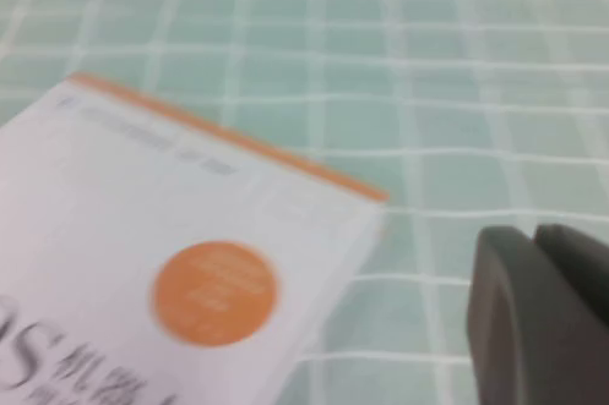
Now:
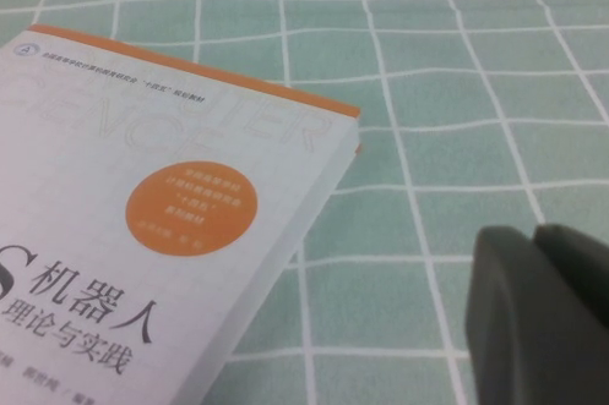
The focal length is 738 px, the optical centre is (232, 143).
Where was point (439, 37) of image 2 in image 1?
[469, 111]
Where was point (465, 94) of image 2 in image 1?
[490, 179]
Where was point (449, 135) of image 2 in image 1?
[471, 224]
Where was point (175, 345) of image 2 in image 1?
out of view
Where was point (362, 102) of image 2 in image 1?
[387, 180]
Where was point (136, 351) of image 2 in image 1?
out of view
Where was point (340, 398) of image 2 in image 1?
out of view
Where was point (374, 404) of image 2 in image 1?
out of view
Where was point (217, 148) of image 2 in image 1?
[242, 228]
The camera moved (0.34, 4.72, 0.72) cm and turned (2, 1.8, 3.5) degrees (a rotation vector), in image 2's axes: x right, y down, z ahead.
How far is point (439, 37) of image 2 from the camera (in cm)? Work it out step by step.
In image 1: (469, 111)
Lens distortion: small
With the camera's turn undone = (469, 111) rotated by (-2, -1.8, -3.5) degrees = (442, 123)
Parallax in y = 123 - 37 = 86 px
Pixels from centre = 123 - 143 = -20 px
Depth = (focal length · move down - pixels from centre · move ahead) / parallax = (738 · 4.72 - (-20) · 0.72) / 86 = (3483.36 - (-14.4)) / 86 = 3497.76 / 86 = 40.7 cm
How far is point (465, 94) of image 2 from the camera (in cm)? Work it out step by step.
In image 1: (490, 179)
Lens distortion: small
With the camera's turn undone = (490, 179) rotated by (-2, -1.8, -3.5) degrees = (467, 189)
Parallax in y = 189 - 94 = 95 px
Pixels from centre = 189 - 143 = 46 px
Depth = (focal length · move down - pixels from centre · move ahead) / parallax = (738 · 4.72 - 46 · 0.72) / 95 = (3483.36 - 33.12) / 95 = 3450.24 / 95 = 36.3 cm
